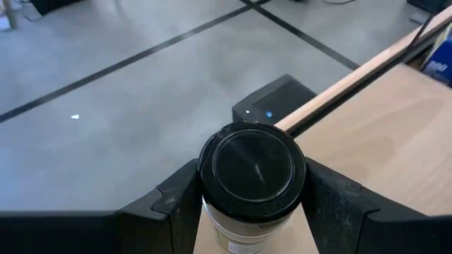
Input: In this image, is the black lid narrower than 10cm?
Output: yes
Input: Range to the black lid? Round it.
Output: about 9cm
